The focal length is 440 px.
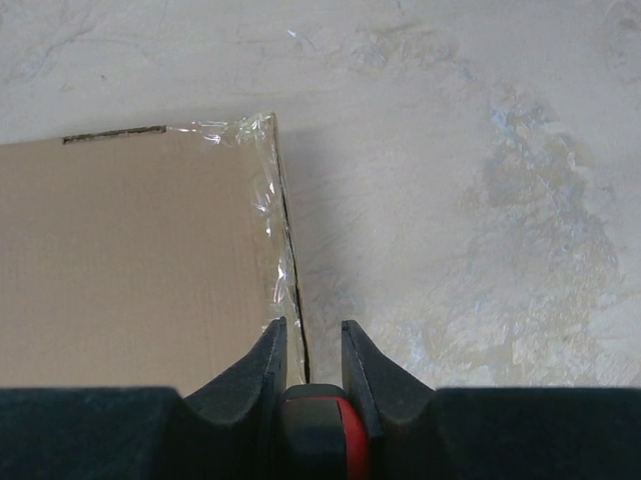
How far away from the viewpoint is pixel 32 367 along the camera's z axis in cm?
25.0

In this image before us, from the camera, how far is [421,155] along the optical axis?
0.322 m

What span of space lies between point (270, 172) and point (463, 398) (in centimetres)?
24.3

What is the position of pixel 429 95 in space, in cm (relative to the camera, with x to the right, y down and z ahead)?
(8.3, -11.0, 33.0)

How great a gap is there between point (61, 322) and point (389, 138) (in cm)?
24.8

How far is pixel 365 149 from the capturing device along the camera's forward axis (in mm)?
321

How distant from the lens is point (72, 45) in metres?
0.329

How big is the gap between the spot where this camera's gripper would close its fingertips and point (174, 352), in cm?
13.5

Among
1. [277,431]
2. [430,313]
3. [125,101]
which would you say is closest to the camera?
[277,431]

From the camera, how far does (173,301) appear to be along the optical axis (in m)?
0.253

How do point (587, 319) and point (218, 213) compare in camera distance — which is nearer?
point (218, 213)

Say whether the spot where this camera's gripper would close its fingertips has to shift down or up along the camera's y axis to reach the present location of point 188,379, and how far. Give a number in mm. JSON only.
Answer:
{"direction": "down", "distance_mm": 51}

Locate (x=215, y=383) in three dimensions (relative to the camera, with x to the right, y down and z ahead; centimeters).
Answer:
(-2.1, 2.9, 8.6)

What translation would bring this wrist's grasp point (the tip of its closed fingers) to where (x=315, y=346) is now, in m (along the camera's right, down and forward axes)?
(-0.002, 0.044, 0.148)

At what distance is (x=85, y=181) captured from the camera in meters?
0.268

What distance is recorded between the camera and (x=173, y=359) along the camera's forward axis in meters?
0.247

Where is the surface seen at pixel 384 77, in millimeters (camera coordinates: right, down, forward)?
(49, -124, 332)

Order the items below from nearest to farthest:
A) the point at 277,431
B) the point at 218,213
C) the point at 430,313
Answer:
1. the point at 277,431
2. the point at 218,213
3. the point at 430,313

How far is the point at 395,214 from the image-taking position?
12.34 inches

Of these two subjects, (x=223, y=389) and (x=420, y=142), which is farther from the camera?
(x=420, y=142)

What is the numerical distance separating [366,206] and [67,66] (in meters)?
0.247

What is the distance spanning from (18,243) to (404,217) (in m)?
0.250

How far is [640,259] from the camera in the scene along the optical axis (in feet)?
1.028

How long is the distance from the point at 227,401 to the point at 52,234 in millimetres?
240

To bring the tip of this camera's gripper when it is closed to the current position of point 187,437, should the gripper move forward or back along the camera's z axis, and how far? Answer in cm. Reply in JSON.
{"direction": "back", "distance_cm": 10.9}

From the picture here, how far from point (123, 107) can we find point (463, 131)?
253 millimetres
